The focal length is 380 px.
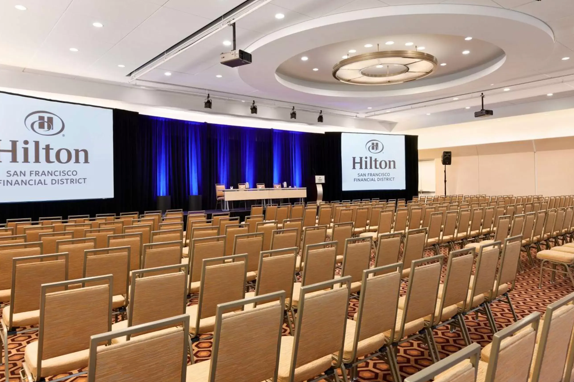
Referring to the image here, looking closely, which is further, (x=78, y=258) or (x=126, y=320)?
(x=78, y=258)

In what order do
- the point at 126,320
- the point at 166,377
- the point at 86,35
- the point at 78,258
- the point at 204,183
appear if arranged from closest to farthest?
the point at 166,377, the point at 126,320, the point at 78,258, the point at 86,35, the point at 204,183

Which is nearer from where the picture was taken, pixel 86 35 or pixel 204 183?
pixel 86 35

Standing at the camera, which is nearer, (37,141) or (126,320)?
(126,320)

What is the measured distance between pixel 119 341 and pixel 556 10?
27.2 ft

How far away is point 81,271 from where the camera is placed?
398 cm

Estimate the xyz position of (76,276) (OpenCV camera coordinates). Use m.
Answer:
(-2.11, 0.87, 3.94)

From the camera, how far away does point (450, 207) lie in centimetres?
918

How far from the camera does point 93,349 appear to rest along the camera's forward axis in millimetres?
1437

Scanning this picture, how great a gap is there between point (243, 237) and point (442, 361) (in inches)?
142

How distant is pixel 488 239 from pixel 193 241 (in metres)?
6.51

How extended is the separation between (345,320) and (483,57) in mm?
10492

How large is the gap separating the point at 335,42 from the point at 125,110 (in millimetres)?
7124

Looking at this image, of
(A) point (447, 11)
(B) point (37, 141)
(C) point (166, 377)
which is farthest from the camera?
(B) point (37, 141)

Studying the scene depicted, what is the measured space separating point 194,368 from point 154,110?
12.9 meters

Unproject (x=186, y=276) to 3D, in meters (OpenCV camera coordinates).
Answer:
(-0.73, 0.62, 2.81)

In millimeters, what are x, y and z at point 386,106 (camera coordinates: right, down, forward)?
(4201, -3550, 15825)

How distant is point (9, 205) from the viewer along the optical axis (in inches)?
377

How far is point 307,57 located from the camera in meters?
10.2

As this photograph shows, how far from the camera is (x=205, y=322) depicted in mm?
2872

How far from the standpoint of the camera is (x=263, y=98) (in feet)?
45.8

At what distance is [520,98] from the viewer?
14100 mm

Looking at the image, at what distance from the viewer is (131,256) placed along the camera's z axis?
4.41 metres
